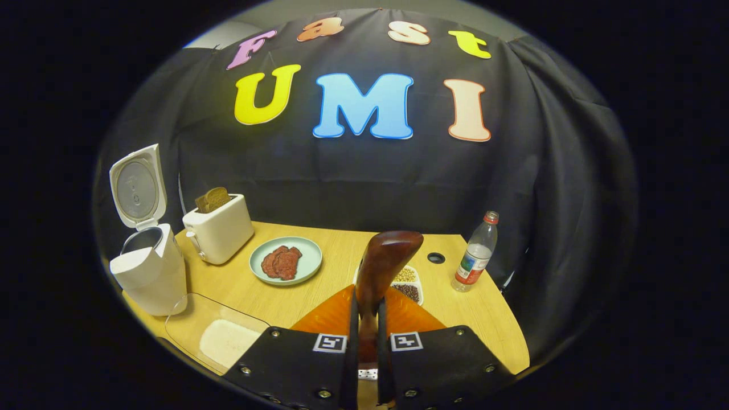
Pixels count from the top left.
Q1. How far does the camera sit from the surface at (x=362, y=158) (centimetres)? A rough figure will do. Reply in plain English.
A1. The camera sees the surface at (x=362, y=158) at a depth of 64 centimeters.

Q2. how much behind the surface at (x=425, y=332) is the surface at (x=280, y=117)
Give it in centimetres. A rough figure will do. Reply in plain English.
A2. The surface at (x=280, y=117) sits deeper in the scene than the surface at (x=425, y=332), by 54 centimeters.

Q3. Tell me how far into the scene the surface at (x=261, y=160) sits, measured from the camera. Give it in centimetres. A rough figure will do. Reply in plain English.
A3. The distance between the lens and the surface at (x=261, y=160) is 67 centimeters.

